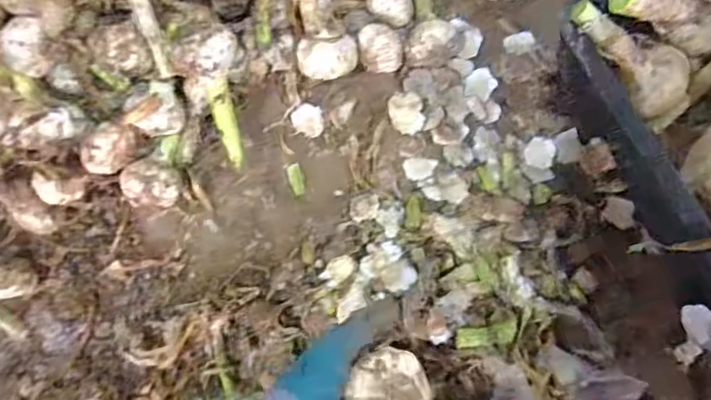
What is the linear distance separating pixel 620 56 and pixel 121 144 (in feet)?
1.45

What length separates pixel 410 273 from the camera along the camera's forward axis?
517 mm

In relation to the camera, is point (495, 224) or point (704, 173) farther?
point (495, 224)

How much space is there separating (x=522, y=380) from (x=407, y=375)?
0.22m

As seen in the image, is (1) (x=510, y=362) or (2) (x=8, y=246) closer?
(1) (x=510, y=362)

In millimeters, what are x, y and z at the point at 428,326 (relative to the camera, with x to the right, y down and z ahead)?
(67, 114, 510)

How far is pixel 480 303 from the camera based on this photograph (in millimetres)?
515

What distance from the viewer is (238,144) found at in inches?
21.45

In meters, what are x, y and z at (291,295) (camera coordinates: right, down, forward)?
(-0.061, 0.090, 0.534)

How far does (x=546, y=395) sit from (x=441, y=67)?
332 mm

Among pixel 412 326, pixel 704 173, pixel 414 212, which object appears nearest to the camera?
pixel 704 173

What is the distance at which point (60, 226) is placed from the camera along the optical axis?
54.9 centimetres

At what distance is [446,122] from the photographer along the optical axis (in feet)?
1.89

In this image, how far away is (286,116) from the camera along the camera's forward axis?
586mm

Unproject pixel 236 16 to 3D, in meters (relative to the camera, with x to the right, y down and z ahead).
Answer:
(-0.129, -0.200, 0.579)

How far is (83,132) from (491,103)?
0.41m

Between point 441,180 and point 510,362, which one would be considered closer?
point 510,362

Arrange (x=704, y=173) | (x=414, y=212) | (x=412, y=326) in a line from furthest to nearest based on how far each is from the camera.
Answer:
(x=414, y=212) → (x=412, y=326) → (x=704, y=173)

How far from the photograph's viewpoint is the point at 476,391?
0.51m

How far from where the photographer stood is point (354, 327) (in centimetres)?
34.2

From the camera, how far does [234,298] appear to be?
53.7 centimetres

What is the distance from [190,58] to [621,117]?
357mm

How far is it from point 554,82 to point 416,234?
0.745 ft
